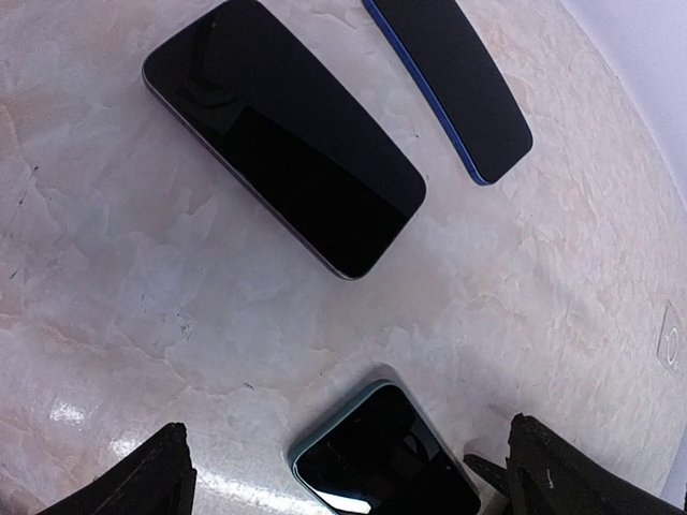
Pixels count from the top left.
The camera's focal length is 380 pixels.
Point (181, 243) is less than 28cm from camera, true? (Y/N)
Y
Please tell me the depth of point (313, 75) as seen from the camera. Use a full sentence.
The image puts point (313, 75) at a depth of 17.1cm.
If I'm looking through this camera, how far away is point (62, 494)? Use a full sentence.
Point (62, 494) appears at a camera distance of 12.2cm.
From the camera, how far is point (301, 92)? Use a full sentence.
Point (301, 92) lies at roughly 16.8cm from the camera.
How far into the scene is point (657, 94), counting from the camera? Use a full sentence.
The image puts point (657, 94) at a depth of 34.6cm.
